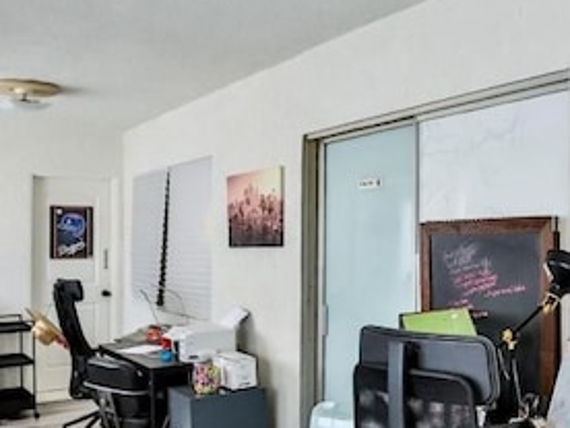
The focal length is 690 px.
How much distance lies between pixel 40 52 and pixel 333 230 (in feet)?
6.02

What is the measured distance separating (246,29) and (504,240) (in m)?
1.61

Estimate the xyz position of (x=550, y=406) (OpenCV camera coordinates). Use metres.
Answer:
(0.88, 0.63, 2.20)

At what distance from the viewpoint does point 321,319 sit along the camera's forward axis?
3.76m

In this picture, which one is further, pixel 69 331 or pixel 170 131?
pixel 170 131

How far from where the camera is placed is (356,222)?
353 cm

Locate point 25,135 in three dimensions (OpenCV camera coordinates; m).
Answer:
(-2.24, -0.67, 6.26)

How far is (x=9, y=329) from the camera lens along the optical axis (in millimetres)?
5824

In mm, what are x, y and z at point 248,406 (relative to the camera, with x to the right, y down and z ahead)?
(-203, 1103, 3934)

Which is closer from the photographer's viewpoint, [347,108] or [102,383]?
[347,108]

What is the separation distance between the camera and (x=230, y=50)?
12.3 feet

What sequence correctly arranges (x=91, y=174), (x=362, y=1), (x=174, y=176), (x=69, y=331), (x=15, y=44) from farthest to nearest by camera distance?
(x=91, y=174), (x=174, y=176), (x=69, y=331), (x=15, y=44), (x=362, y=1)

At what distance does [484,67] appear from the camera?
2.68 m

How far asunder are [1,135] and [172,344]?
2.95m

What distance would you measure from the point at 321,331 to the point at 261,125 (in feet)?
4.26

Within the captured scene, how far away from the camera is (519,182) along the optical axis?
8.60ft

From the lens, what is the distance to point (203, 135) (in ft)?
16.3

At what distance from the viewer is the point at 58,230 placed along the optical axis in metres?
6.46

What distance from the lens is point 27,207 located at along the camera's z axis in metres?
6.25

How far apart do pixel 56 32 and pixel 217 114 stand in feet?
4.71

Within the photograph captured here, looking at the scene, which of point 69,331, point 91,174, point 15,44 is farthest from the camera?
point 91,174

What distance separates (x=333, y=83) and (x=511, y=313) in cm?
154

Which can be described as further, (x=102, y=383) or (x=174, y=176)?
(x=174, y=176)
